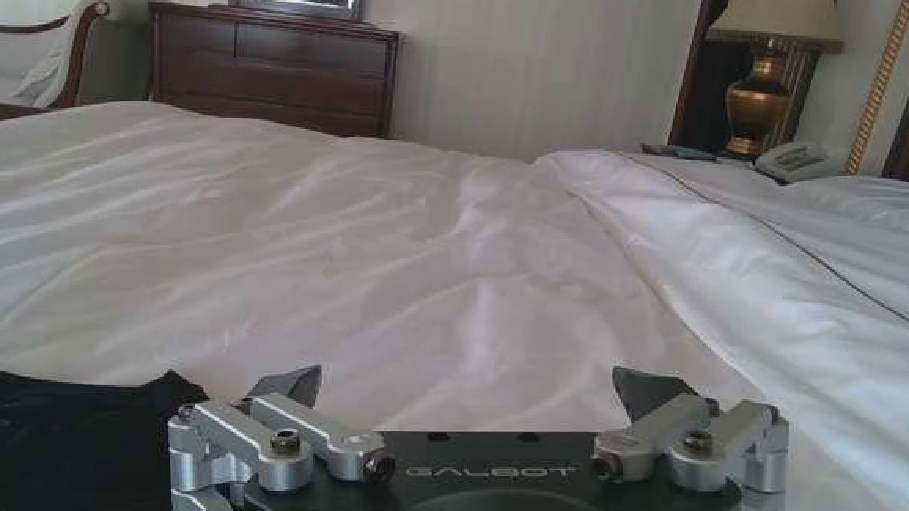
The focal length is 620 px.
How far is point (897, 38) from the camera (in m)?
1.83
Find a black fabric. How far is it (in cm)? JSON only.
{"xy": [43, 453], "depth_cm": 35.4}
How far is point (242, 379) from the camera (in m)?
0.46
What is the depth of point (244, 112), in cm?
295.9
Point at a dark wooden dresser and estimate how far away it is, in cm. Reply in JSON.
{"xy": [318, 74], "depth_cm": 290.8}
